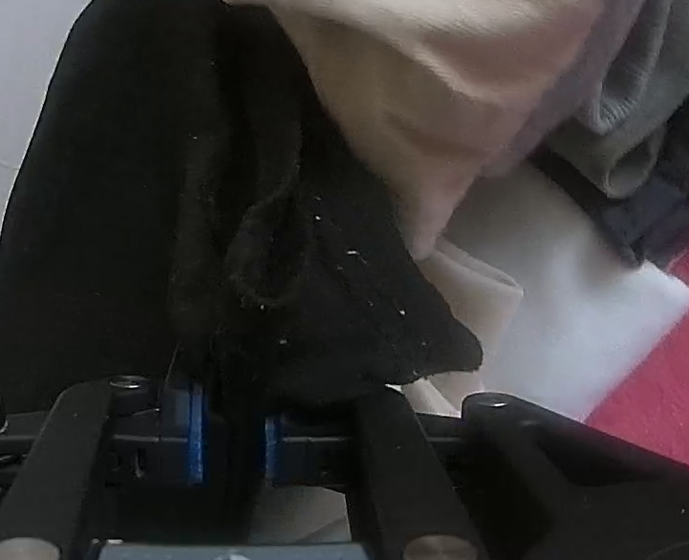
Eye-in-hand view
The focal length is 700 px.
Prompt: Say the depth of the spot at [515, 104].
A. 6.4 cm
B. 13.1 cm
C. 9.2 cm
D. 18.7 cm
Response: B

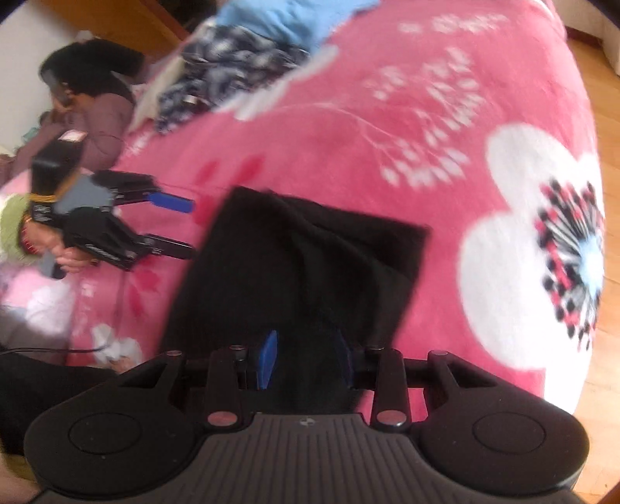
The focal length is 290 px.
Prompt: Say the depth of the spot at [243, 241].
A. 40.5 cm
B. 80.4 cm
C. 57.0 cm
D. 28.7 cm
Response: D

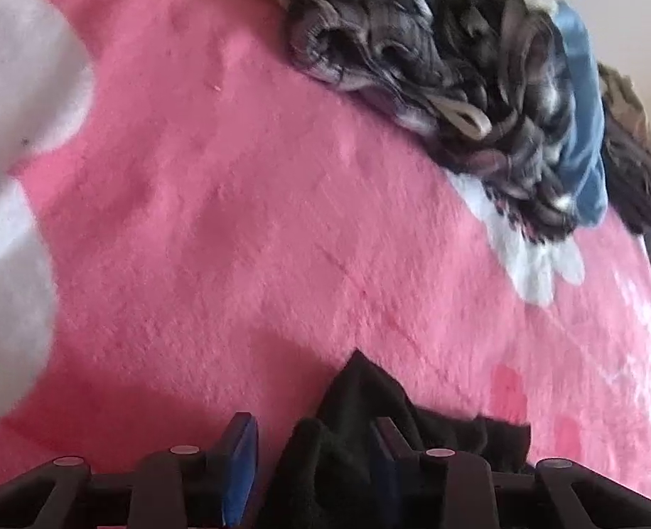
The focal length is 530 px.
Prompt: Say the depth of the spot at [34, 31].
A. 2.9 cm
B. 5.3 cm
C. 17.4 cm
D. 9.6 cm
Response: C

